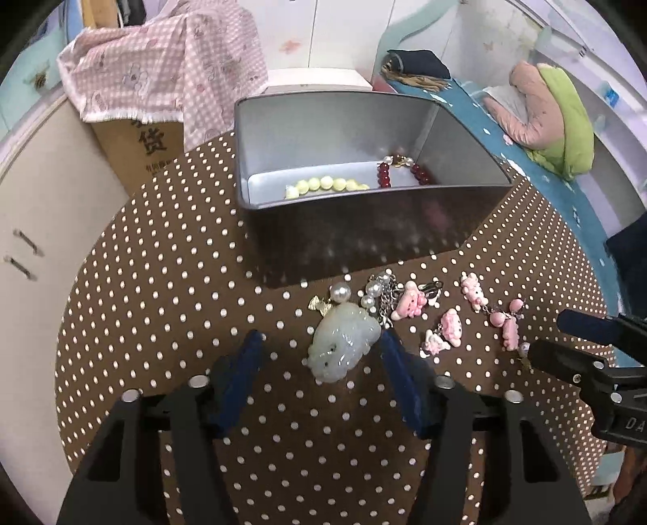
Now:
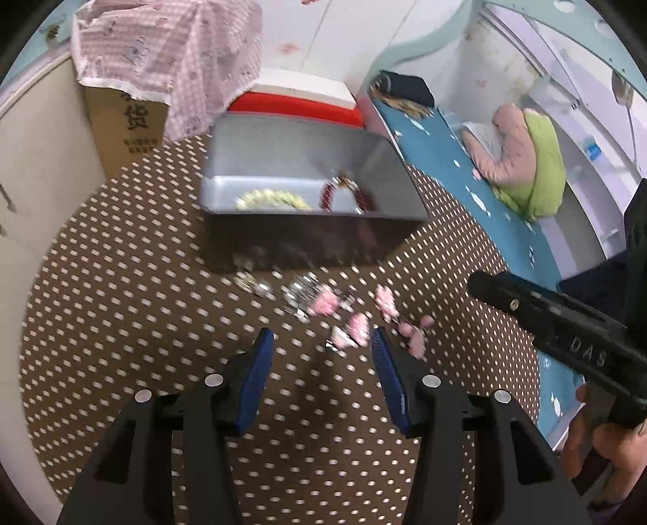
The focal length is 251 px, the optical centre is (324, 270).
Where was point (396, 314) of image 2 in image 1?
[486, 302]
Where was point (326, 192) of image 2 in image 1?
[382, 171]
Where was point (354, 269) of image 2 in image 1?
[433, 257]
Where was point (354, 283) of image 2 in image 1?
[437, 274]
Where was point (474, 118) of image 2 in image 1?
[491, 82]
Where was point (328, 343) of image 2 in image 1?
[420, 351]
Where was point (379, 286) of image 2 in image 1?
[463, 273]
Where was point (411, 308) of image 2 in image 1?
[498, 293]
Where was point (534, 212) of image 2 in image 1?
[570, 170]
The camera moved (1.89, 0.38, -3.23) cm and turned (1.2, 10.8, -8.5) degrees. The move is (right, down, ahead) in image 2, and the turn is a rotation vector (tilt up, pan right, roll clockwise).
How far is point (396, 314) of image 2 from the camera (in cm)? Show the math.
Same point in image 1: (486, 302)
Lens distortion: too large to triangulate
Estimated depth ≈ 19.1 cm
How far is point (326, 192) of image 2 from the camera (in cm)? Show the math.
Same point in image 1: (382, 171)
Lens distortion: too large to triangulate
Estimated depth ≈ 22.4 cm
